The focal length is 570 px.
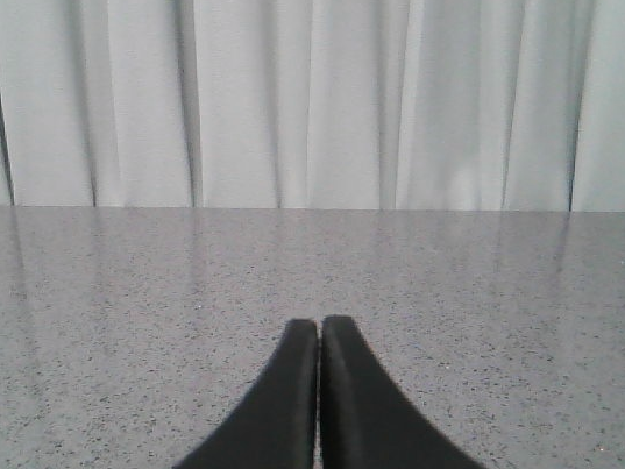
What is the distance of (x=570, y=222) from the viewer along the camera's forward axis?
0.730 m

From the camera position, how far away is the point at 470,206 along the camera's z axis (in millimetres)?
792

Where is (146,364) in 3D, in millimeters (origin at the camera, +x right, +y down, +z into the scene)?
(-114, 89, 403)

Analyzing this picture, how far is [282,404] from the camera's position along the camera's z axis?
8.4 cm

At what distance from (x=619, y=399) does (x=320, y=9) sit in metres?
0.535

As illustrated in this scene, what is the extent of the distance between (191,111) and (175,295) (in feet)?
1.091

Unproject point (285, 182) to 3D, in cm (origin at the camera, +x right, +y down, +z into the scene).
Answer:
(-3.7, -7.2, 78.7)

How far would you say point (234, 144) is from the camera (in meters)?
0.761

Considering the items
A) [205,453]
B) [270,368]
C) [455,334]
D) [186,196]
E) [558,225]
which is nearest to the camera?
[205,453]

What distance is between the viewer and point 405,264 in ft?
1.919

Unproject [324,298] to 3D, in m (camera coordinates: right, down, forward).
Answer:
(0.010, 0.056, 0.507)

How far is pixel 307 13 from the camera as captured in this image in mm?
715

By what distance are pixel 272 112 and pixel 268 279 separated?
0.296 m

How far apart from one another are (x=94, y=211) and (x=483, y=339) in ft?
1.774

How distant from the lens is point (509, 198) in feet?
2.567

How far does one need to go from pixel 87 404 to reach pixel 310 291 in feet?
0.711

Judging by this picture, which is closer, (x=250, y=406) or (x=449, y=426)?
(x=250, y=406)

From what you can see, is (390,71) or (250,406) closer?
(250,406)

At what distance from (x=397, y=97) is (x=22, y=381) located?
548 millimetres

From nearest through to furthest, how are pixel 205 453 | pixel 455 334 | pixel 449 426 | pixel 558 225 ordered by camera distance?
1. pixel 205 453
2. pixel 449 426
3. pixel 455 334
4. pixel 558 225

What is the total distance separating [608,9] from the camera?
709 millimetres

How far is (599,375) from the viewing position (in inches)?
15.34

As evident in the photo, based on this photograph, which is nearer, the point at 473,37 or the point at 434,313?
the point at 434,313
